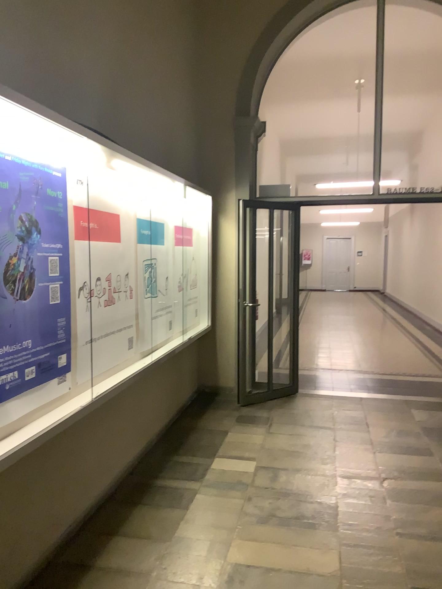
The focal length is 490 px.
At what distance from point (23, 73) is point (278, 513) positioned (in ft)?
8.91

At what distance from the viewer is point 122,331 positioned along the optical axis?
328cm

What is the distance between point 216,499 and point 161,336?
4.58ft

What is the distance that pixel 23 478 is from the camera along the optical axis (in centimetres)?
225

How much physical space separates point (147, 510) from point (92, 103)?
8.00 feet

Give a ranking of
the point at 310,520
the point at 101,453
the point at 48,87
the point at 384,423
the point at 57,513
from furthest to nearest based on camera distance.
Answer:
the point at 384,423, the point at 101,453, the point at 310,520, the point at 57,513, the point at 48,87

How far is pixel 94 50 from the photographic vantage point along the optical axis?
2867 mm

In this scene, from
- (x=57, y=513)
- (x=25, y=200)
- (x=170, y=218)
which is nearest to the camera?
(x=25, y=200)

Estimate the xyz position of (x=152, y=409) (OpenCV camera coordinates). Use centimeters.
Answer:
(-54, 97, 388)

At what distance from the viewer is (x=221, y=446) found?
153 inches

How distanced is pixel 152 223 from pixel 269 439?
200cm

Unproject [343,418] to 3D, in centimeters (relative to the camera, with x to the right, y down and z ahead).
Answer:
(113, 120, 450)

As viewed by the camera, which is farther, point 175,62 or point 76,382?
point 175,62

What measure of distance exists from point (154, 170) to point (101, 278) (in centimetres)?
102

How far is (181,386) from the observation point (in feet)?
15.3

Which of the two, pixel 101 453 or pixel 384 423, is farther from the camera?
pixel 384 423

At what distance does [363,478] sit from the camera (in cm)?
335

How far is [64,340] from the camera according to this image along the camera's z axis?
2496 mm

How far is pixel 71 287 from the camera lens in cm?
257

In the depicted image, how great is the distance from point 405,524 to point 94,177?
2.66 metres

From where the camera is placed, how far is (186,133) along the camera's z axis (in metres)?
4.55

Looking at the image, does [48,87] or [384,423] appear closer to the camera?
[48,87]

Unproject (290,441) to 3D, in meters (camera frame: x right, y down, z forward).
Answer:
(0.57, 1.26, 3.99)
